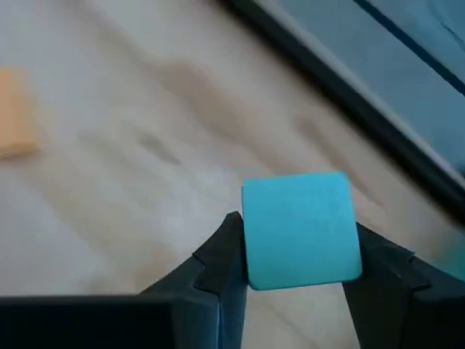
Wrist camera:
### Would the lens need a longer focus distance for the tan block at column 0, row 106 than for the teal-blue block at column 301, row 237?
yes

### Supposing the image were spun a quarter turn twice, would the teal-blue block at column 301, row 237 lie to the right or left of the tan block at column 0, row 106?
left

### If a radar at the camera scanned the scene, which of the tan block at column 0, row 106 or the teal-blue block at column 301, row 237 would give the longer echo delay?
the tan block

